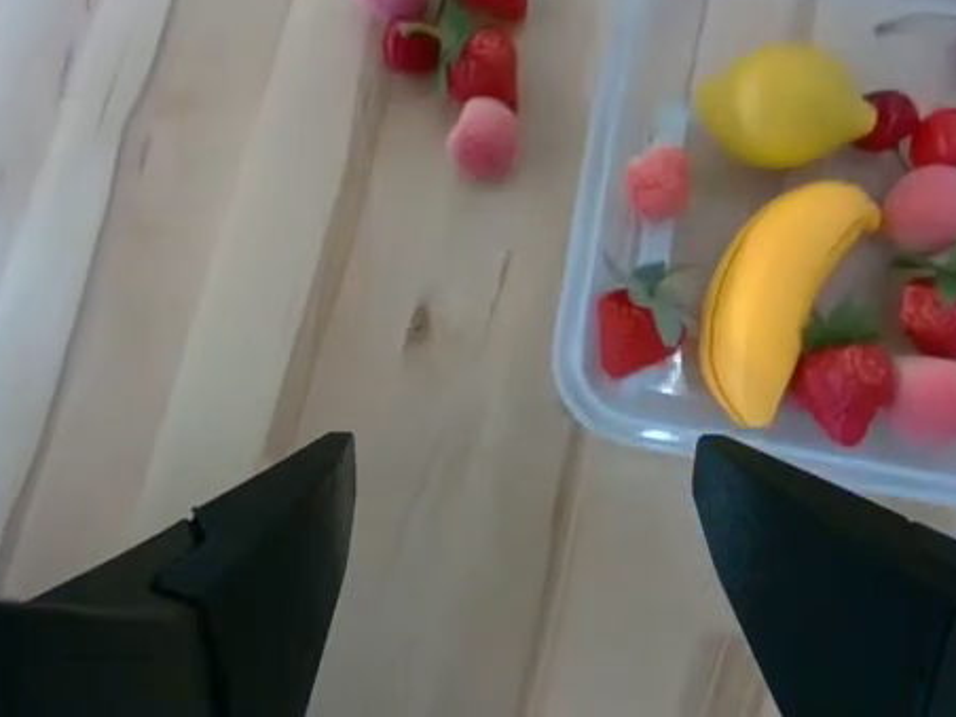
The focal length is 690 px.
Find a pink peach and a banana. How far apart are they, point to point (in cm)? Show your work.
Pink peach: pixel (935, 197), depth ≈ 24.0 cm
Banana: pixel (804, 229), depth ≈ 23.6 cm
Gap in the image plane ≈ 5.0 cm
Depth gap = 24.0 − 23.6 = 0.4 cm
Distance = √(gap in the image plane² + depth gap²) = √(5.0² + 0.4²) = 5.0 cm
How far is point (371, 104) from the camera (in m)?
0.29
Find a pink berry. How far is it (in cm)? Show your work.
Position in the image: (485, 134)
Opposite edges: (468, 176), (504, 104)
Apparent span = √((504 − 468)² + (176 − 104)²) = 80 px
Real span ≈ 3.0 cm
Depth = focal length × real span ÷ apparent span = 690 × 3.0 ÷ 80 = 25.9 cm
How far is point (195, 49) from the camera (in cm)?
30.0
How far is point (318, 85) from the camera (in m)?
0.29
